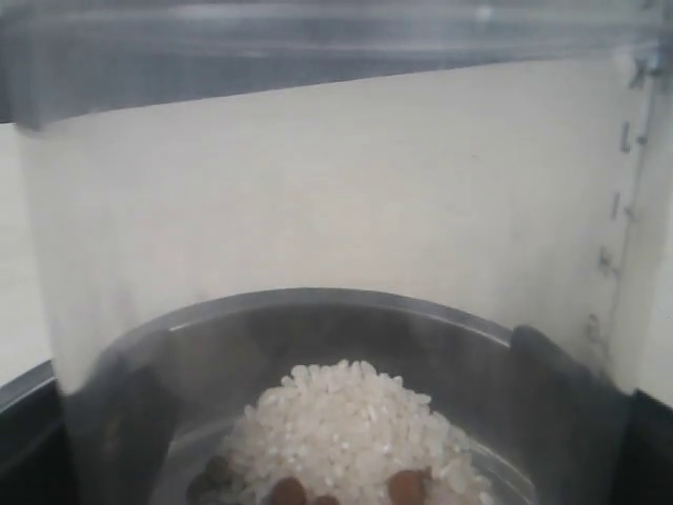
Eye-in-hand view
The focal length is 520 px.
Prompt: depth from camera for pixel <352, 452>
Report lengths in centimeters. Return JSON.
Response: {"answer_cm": 7.1}

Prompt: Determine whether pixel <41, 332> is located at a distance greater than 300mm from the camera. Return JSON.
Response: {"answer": false}

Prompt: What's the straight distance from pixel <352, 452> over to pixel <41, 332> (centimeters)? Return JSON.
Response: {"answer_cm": 17.7}

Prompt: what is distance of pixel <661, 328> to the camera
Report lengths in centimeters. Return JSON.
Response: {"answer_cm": 23.7}

